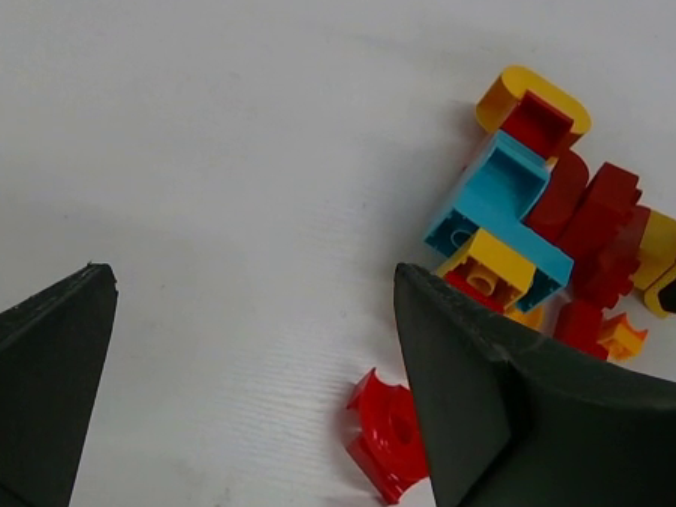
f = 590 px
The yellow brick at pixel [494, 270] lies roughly 15.6 cm from the fingertips.
